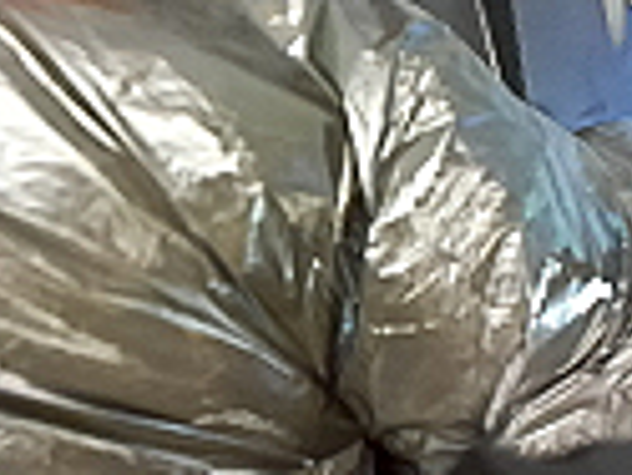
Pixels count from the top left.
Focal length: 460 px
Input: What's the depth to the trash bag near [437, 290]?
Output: Around 110mm.
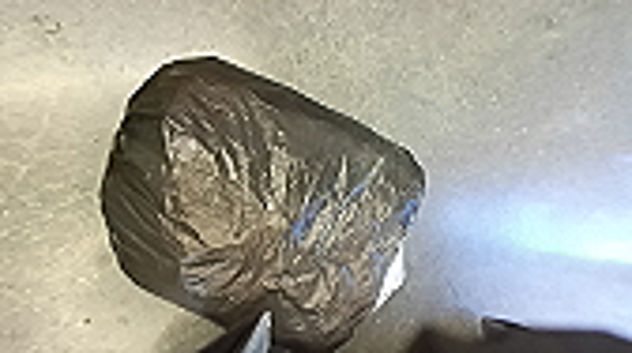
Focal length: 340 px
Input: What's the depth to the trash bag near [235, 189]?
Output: Around 323mm.
